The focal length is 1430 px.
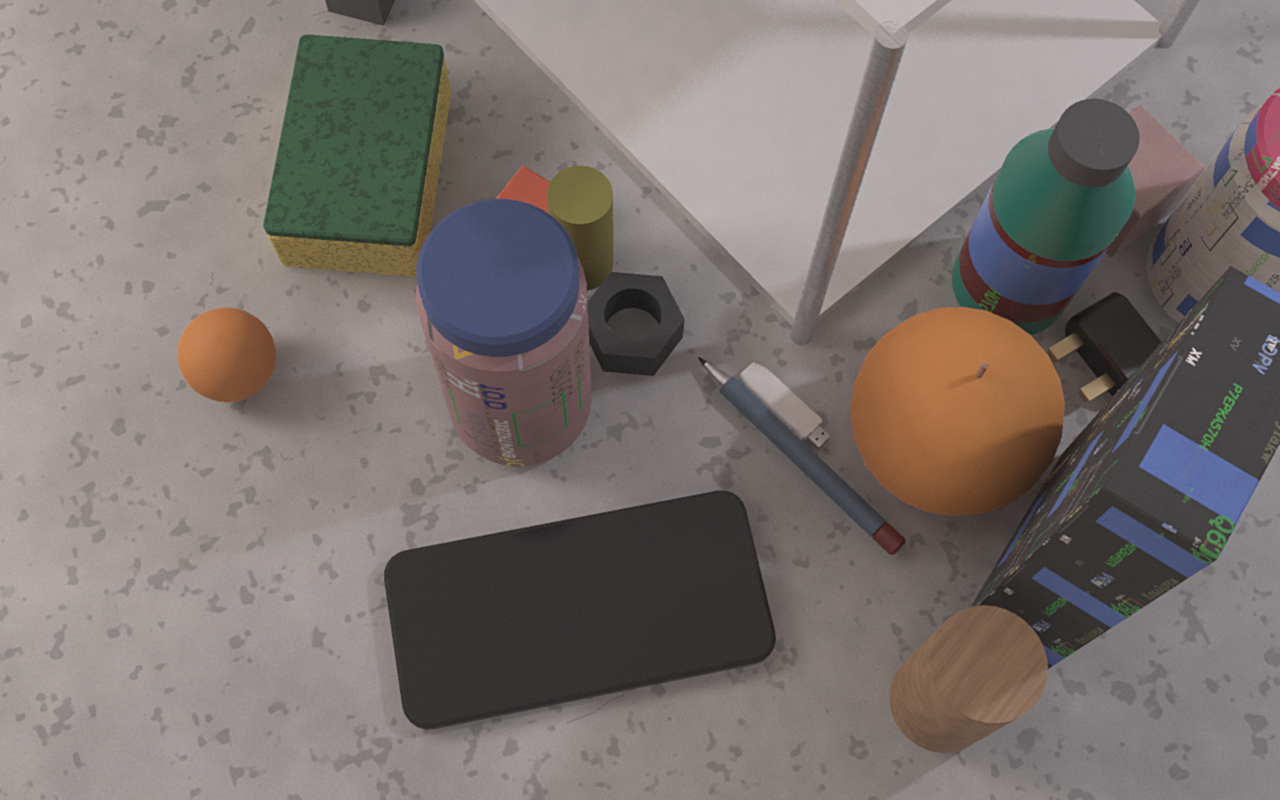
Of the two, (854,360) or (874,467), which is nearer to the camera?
(874,467)

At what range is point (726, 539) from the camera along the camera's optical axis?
1.928 ft

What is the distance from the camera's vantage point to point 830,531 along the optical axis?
598 millimetres

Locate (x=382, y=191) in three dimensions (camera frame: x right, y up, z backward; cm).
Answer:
(-11.0, 8.9, -61.1)

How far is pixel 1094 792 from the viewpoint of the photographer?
1.843 ft

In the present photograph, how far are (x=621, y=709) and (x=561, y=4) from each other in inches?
13.07

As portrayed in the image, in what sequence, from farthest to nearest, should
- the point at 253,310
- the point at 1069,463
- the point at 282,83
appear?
the point at 282,83 → the point at 253,310 → the point at 1069,463

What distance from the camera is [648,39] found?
0.68 metres

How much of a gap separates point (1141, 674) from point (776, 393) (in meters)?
0.19

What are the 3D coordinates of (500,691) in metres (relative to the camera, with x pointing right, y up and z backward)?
(-0.055, -0.115, -0.564)

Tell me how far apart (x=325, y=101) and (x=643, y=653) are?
0.905 feet

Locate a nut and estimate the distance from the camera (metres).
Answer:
(637,297), 0.622 metres

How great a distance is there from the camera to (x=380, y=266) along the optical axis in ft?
2.06

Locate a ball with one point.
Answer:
(226, 354)

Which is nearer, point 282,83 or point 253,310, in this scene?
point 253,310

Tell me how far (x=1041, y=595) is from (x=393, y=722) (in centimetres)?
25.4

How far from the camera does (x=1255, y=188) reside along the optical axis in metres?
0.54

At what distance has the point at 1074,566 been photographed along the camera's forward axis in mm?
473

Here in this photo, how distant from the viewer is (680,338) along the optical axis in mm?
625
